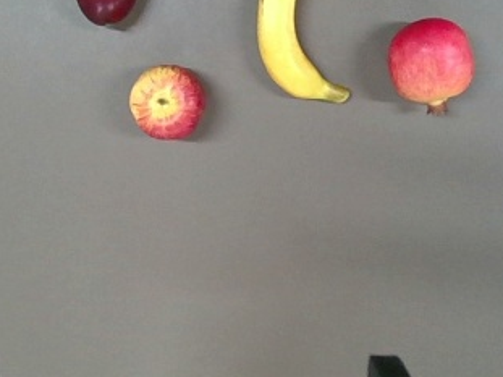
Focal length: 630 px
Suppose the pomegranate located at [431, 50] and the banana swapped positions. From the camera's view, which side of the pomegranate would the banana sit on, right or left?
Right.
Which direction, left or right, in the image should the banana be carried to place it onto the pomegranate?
Right.
